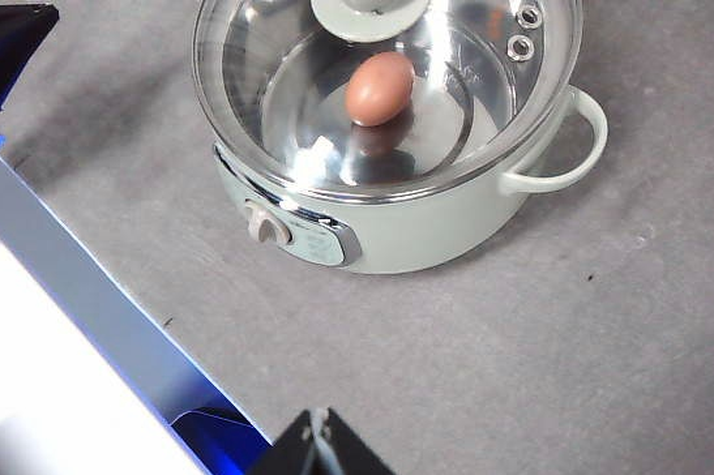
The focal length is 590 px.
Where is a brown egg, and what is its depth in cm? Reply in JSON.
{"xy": [380, 88], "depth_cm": 41.5}
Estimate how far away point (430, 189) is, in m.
0.332
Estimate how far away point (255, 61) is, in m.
0.443
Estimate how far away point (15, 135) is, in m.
0.556
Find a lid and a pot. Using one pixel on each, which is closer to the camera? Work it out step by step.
Lid: at (413, 90), depth ≈ 46.3 cm
Pot: at (413, 223), depth ≈ 36.0 cm
Depths: 36.0 < 46.3
Closer: pot
